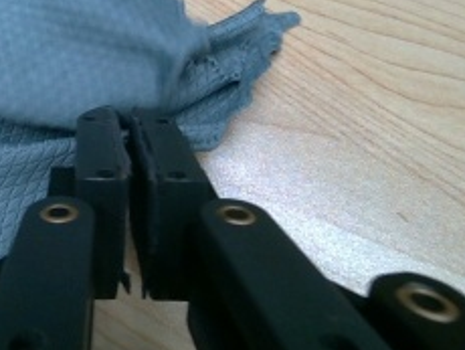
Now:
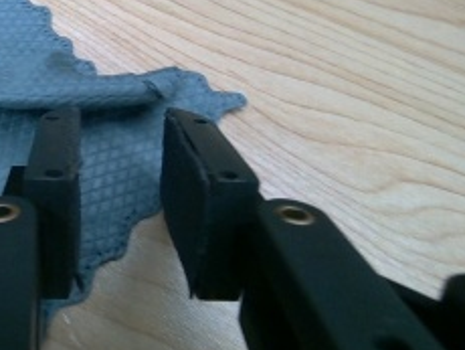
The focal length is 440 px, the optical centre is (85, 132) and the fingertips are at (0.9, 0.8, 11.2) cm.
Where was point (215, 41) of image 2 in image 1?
[314, 2]
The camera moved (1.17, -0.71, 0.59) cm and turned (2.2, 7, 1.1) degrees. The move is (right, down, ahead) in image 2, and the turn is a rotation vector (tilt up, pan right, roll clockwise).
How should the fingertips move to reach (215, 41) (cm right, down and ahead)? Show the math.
Match in image 1: (314, 2)
Lens distortion: small
Without the rotation = (314, 2) rotated by (-2.2, -7, -1.1) degrees = (245, 23)
Parallax in x = 245 − 215 = 30 px
Pixels from centre = 245 − 85 = 160 px
Depth = (focal length × move right − pixels from centre × move ahead) / parallax = (440 × 1.17 − 160 × 0.59) / 30 = (514.8 − 94.4) / 30 = 420.4 / 30 = 14.0 cm
Right of the camera = (x − centre x) × depth / focal length = (215 − 85) × 14.0 / 440 = 4.1 cm
Down from the camera = (y − centre y) × depth / focal length = (41 − 132) × 14.0 / 440 = -2.9 cm
From the fingertips = (right, down, depth) − fingertips = (4.1, -2.9, 14.0) − (0.9, 0.8, 11.2) = (3.2, -3.7, 2.8) cm
Between the fingers? no
